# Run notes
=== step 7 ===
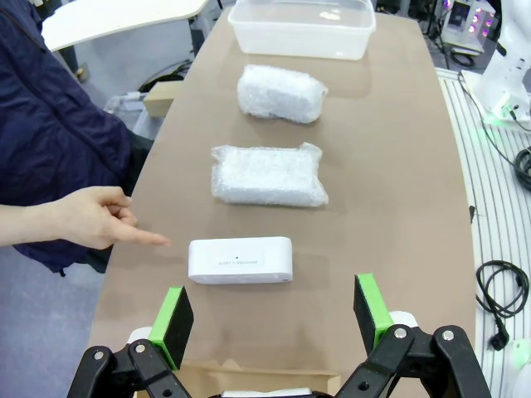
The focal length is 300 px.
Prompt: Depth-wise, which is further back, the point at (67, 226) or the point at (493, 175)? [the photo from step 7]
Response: the point at (493, 175)

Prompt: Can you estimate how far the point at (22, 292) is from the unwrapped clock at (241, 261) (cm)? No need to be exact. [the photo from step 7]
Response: 189 cm

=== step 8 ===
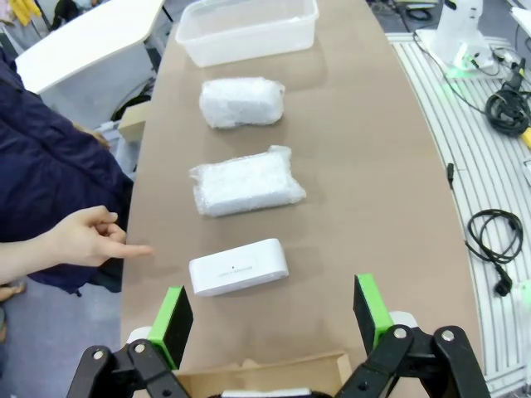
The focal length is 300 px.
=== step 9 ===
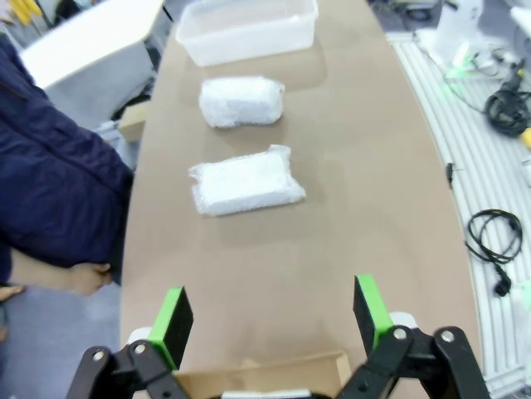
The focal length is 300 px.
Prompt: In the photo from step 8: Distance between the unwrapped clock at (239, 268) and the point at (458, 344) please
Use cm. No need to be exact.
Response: 33 cm

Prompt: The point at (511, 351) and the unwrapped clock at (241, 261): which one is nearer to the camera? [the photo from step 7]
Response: the unwrapped clock at (241, 261)

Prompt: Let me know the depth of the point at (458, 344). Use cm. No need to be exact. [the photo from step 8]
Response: 8 cm

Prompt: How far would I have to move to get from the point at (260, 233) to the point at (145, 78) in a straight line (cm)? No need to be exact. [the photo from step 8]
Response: 220 cm

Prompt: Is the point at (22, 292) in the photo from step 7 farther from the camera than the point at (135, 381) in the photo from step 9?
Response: yep

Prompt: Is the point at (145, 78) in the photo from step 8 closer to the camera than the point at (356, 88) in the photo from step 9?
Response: nope

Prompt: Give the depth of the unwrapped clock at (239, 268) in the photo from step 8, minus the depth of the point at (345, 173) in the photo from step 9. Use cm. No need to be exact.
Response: -11 cm

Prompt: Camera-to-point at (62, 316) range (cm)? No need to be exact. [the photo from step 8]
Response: 146 cm

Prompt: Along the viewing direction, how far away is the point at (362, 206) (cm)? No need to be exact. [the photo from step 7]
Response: 47 cm

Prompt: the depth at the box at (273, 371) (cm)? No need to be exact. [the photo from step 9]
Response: 40 cm

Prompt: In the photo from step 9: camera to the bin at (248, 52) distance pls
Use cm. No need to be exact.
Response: 64 cm

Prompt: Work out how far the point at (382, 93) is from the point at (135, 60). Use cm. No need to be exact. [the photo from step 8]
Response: 247 cm

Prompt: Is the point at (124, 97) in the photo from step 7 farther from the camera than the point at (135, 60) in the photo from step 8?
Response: nope

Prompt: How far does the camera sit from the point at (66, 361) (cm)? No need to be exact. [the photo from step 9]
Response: 134 cm

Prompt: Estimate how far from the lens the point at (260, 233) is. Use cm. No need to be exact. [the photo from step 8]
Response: 49 cm

